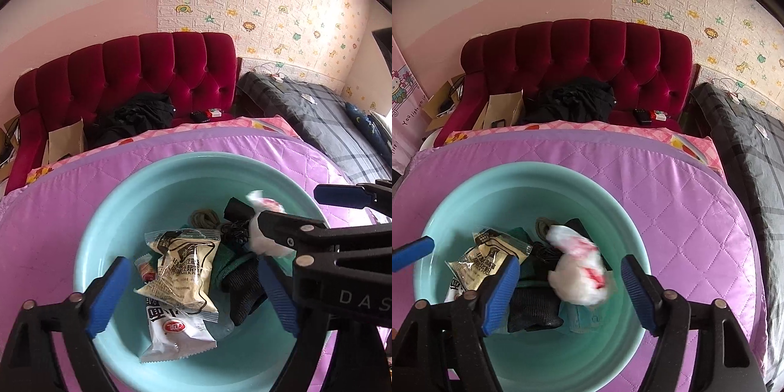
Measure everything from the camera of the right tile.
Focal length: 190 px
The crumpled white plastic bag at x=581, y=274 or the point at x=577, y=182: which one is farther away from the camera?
point at x=577, y=182
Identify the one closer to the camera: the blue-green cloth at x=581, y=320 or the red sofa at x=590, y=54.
blue-green cloth
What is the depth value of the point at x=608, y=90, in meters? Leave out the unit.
0.750
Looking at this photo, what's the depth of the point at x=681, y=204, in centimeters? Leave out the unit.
27.2
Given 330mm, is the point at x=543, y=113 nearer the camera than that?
no
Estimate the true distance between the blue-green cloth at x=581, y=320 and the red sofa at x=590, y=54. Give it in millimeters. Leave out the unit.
990
